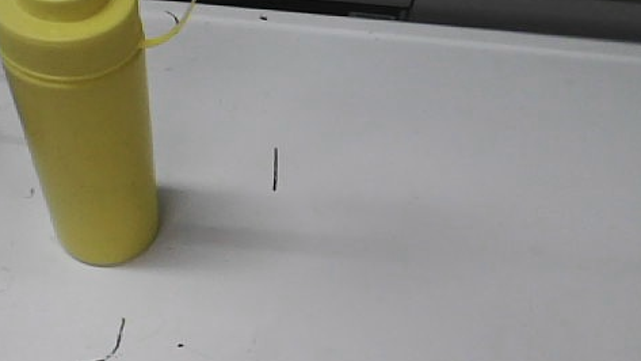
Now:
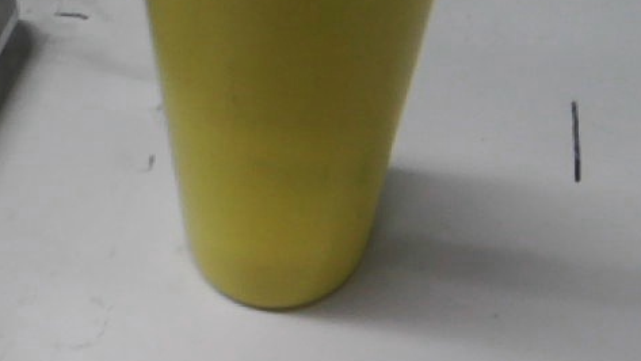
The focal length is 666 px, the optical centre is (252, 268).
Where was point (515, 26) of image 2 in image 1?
[245, 105]
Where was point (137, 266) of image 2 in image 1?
[28, 249]
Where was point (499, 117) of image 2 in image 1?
[233, 157]
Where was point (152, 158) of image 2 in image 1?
[32, 190]
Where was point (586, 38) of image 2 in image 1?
[284, 111]
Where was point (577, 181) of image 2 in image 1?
[274, 190]
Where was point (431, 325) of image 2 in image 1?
[192, 267]
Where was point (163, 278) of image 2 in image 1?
[43, 254]
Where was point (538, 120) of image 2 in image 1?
[255, 157]
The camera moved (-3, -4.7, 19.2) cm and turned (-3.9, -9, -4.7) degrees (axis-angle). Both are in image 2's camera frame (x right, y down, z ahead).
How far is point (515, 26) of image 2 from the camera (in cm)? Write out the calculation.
In image 1: (245, 105)
Lens distortion: small
Corrected for the turn = (245, 105) rotated by (3.9, 9, 4.7) degrees = (367, 58)
Shift in x = 367 − 515 = -148 px
Pixels from centre = 367 − 252 = 115 px
Depth = (focal length × move right − pixels from centre × move ahead) / shift = (666 × (-3) − 115 × 19.2) / (-148) = (-1998 − 2208) / (-148) = -4206 / (-148) = 28.4 cm
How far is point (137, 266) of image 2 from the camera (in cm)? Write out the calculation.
In image 1: (28, 249)
Lens distortion: small
Corrected for the turn = (28, 249) rotated by (3.9, 9, 4.7) degrees = (143, 192)
Shift in y = 192 − 266 = -74 px
Pixels from centre = 192 − 268 = -76 px
Depth = (focal length × move down − pixels from centre × move ahead) / shift = (666 × (-4.7) − (-76) × 19.2) / (-74) = (-3130.2 − (-1459.2)) / (-74) = -1671 / (-74) = 22.6 cm
